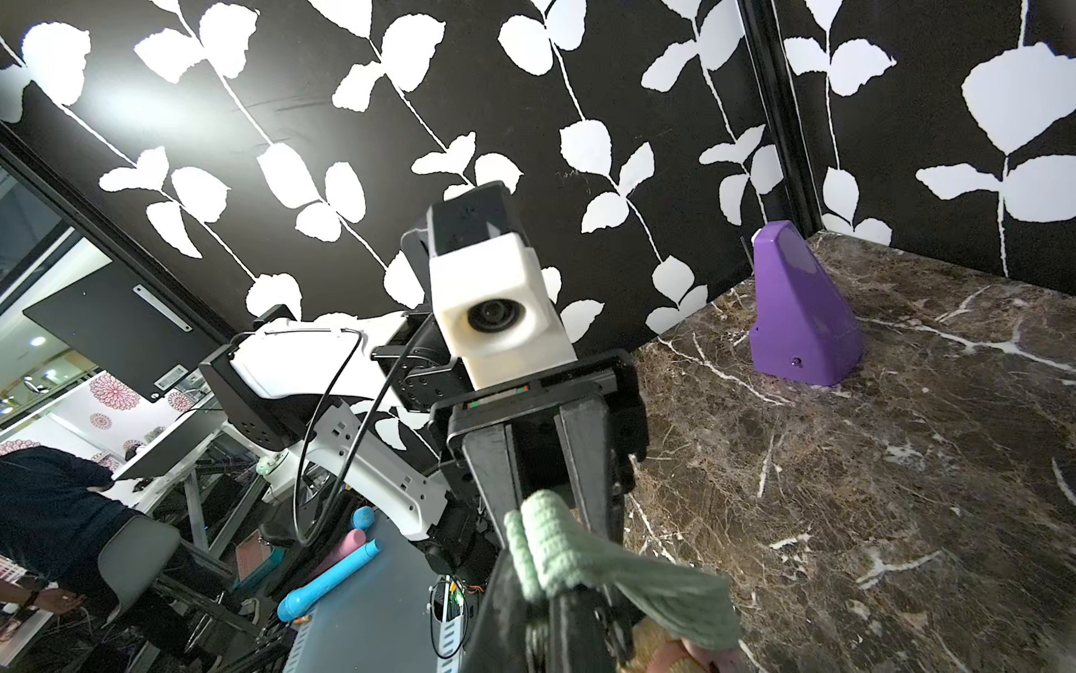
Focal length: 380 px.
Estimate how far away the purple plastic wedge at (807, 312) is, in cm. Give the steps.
Actual size ≈ 16.1 cm
Edge pixels: (804, 382), (810, 250)
Apparent size = √((810 - 804)² + (382 - 250)²) = 132 px
Depth = focal length · actual size / apparent size = 380 · 16.1 / 132 = 46.3 cm
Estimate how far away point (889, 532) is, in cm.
35.1
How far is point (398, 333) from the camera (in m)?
0.300
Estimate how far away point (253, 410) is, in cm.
35.3
